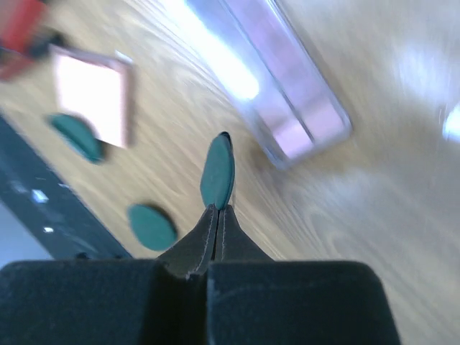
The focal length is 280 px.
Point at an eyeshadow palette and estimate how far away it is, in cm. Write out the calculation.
Position in the image: (274, 83)
Opposite edges: (225, 90), (297, 40)
Size in pixels = √((297 - 225)² + (90 - 40)²) = 88 px
True size ≈ 5.4 cm
Depth = focal length × true size / size in pixels = 280 × 5.4 / 88 = 17.2 cm
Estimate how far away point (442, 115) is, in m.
0.145
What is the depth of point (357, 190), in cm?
17.7
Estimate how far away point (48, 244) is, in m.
0.358
